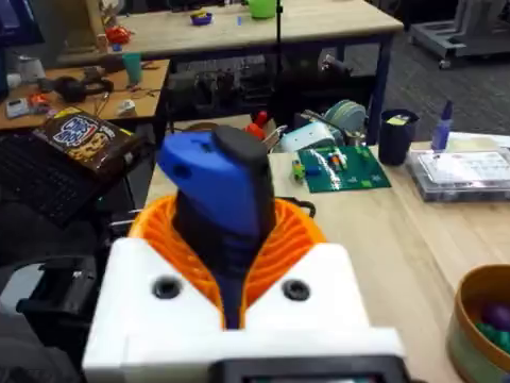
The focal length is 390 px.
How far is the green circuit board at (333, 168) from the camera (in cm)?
84.9
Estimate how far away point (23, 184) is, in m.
0.92
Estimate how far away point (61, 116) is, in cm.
102.7
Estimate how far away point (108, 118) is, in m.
1.39
